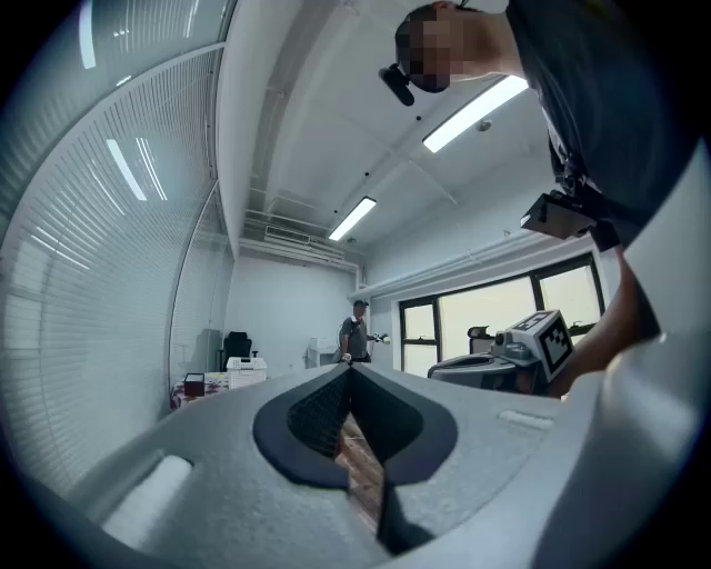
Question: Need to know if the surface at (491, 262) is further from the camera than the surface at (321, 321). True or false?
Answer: false

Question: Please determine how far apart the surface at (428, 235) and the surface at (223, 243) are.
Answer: ~328 cm

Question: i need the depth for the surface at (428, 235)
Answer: ~286 cm

